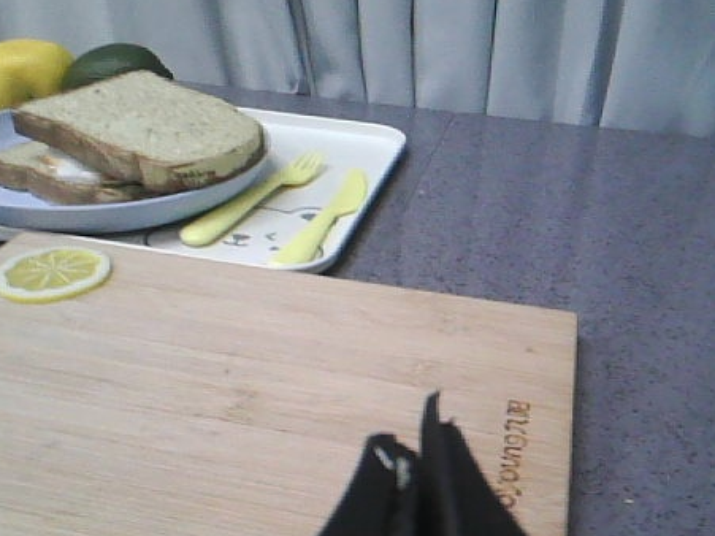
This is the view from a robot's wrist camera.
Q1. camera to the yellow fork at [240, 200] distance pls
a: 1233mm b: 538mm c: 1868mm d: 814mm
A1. b

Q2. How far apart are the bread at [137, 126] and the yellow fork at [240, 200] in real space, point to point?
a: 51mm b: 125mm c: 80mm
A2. c

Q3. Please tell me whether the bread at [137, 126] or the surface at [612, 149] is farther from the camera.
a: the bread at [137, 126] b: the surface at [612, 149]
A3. b

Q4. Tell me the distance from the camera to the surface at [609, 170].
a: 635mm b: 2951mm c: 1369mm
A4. a

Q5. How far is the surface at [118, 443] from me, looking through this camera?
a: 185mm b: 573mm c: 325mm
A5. c

